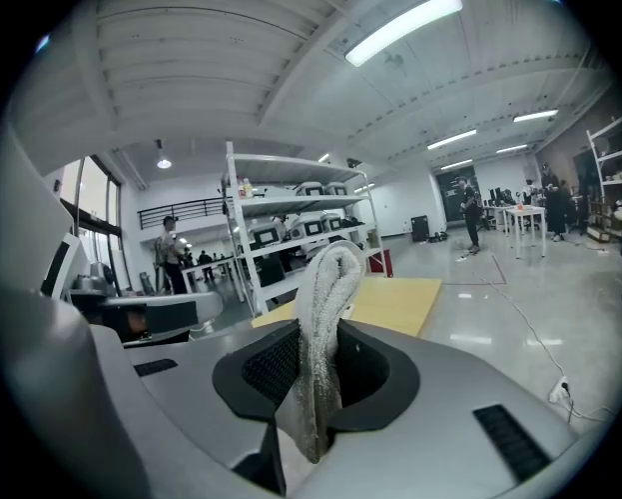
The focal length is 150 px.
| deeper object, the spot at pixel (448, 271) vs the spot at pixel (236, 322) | The spot at pixel (448, 271) |
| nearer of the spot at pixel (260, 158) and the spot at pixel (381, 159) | The spot at pixel (260, 158) |
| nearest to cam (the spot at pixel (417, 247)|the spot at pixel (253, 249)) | The spot at pixel (253, 249) |
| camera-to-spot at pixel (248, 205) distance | 1.16 m |
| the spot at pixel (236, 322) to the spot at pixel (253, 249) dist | 1.01 m |
